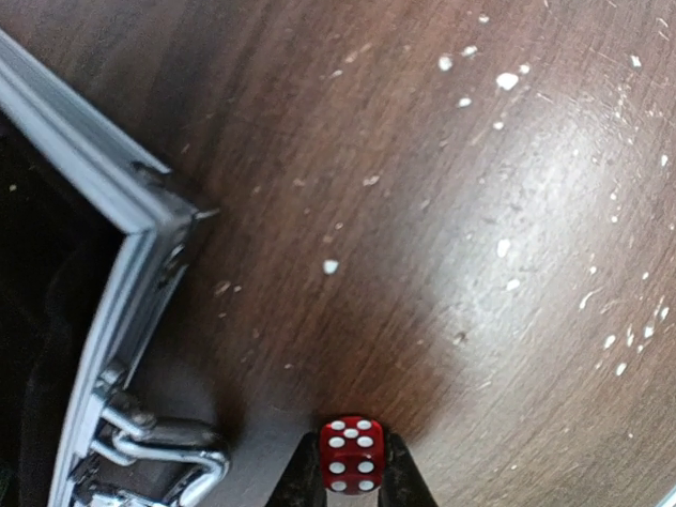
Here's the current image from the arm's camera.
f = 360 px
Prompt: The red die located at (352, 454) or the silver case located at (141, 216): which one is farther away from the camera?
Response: The red die, it's more distant.

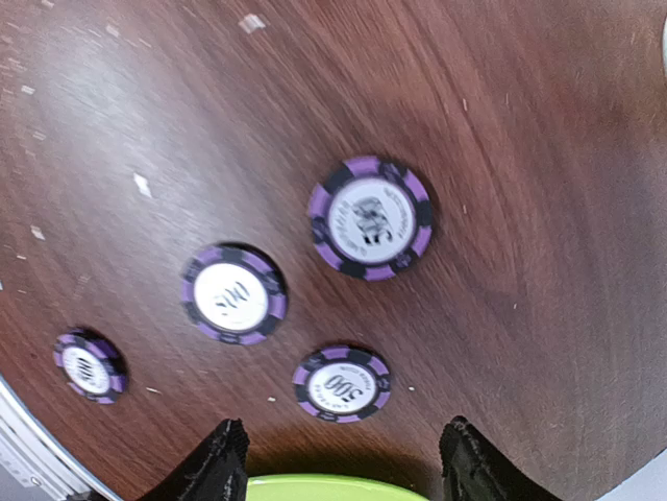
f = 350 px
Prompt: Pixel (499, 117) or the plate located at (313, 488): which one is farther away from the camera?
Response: The plate located at (313, 488), it's more distant.

